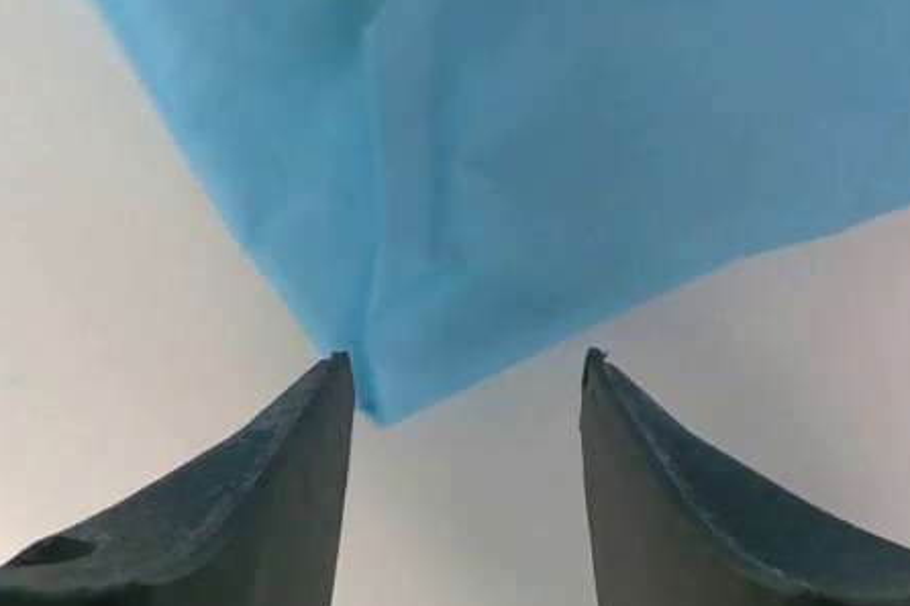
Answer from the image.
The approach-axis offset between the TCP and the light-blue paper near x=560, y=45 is 105 millimetres.
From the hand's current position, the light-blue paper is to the right.
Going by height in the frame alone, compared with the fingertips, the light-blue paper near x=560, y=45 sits higher.
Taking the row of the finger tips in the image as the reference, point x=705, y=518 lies below it.
